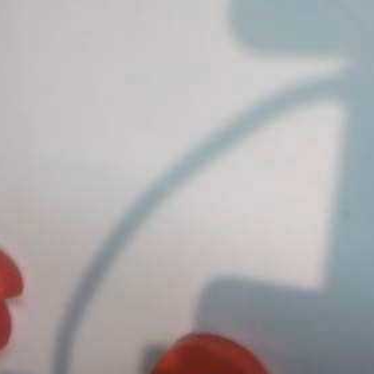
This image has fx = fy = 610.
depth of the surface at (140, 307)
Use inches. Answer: Its depth is about 4.6 in.
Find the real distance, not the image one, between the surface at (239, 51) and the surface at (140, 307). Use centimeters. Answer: Around 5.2 cm, point to point.
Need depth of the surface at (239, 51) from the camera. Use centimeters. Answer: Looks like 10.4 cm.
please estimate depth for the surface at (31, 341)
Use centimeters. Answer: Looks like 13.0 cm.
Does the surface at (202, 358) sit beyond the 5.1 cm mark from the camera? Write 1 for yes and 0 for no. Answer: 1
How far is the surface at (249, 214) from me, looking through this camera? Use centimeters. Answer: About 10.6 cm.
